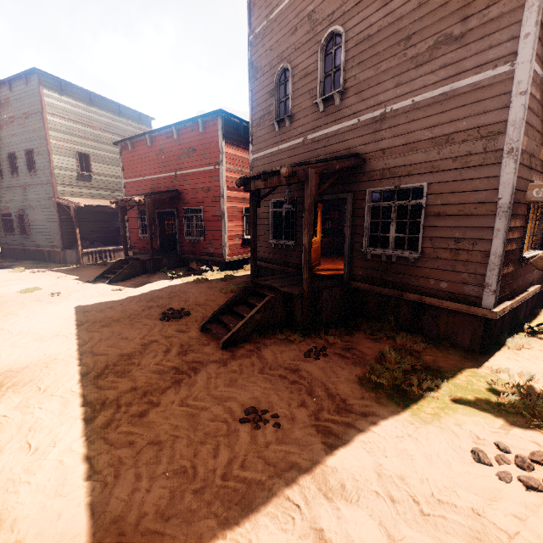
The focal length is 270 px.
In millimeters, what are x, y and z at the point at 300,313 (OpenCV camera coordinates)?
(675, 969, 6262)

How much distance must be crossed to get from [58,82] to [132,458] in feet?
72.1

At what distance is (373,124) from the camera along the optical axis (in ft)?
20.7

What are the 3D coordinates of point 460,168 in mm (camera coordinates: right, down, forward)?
(3504, -1913, 5039)

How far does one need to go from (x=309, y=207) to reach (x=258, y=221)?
5.07 metres

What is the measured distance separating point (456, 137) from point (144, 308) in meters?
8.82

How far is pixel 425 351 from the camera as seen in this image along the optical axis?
5406mm

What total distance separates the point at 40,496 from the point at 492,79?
8.23m

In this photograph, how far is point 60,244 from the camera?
56.4ft

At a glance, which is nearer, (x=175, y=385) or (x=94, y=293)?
(x=175, y=385)

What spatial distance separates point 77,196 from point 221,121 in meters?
12.5

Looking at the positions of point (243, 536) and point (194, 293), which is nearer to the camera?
point (243, 536)

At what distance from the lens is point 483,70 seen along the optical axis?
4617mm

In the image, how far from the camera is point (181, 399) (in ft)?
13.3

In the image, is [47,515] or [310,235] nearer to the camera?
[47,515]

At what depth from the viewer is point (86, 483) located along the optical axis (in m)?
2.76

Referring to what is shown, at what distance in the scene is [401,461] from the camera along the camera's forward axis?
3.03 metres

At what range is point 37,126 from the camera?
53.0ft

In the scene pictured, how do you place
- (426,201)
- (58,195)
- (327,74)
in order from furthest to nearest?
(58,195) → (327,74) → (426,201)

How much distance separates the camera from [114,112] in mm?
19688

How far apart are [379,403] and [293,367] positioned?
5.12ft

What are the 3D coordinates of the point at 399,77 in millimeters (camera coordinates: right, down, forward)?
(2701, -4100, 5742)

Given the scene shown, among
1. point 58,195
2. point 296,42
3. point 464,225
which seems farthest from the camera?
point 58,195
